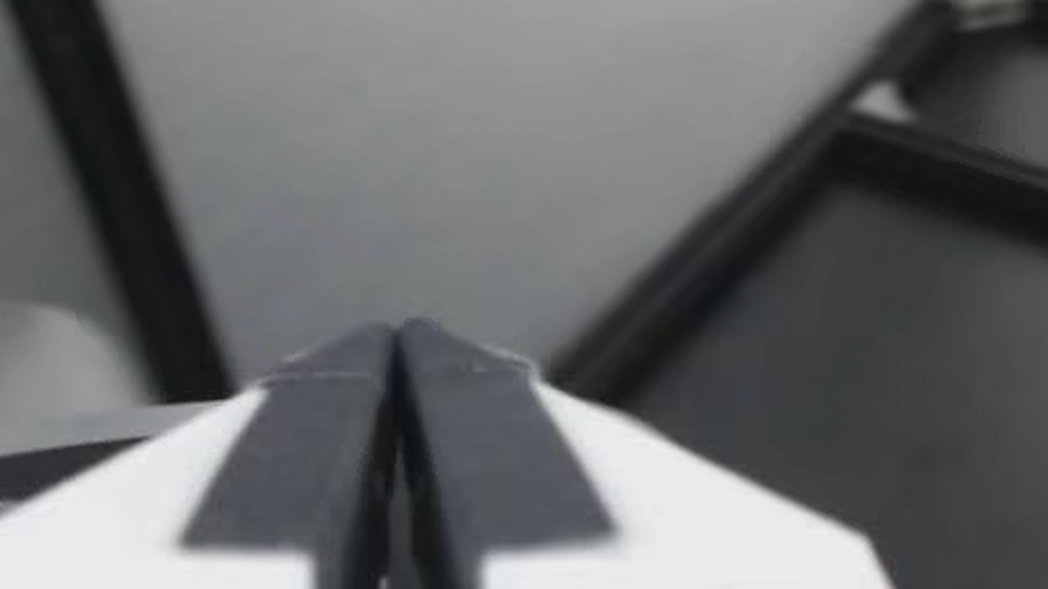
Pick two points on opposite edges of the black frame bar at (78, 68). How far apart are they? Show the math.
Physical size: about 2.4 cm
Endpoints: (36, 85), (115, 55)
Size in pixels = sqrt((115 - 36)^2 + (85 - 55)^2) = 85 px
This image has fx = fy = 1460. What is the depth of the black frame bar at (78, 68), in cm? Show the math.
Distance = focal length * physical size / size in pixels = 1460 * 2.4 / 85 = 41.2 cm
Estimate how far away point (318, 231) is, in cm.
51.7
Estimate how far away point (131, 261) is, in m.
0.444
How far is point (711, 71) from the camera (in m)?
0.680
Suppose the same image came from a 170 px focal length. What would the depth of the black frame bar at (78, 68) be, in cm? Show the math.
Distance = focal length * physical size / size in pixels = 170 * 2.4 / 85 = 4.8 cm
